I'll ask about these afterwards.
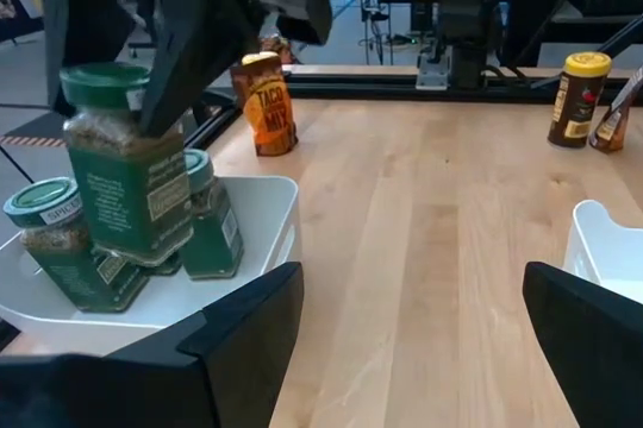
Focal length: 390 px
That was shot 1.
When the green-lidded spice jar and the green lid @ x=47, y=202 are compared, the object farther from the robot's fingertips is the green lid.
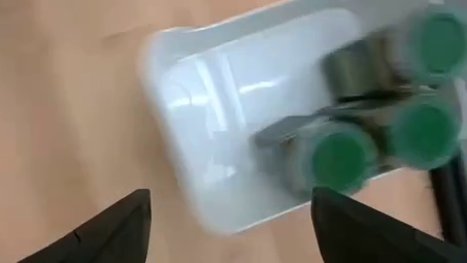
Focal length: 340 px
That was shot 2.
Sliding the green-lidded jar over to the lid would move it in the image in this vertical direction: down.
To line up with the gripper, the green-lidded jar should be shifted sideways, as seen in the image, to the left.
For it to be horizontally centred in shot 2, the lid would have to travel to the left.
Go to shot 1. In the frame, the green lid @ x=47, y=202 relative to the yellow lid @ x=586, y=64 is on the left.
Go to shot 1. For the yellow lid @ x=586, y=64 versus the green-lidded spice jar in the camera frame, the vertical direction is up.
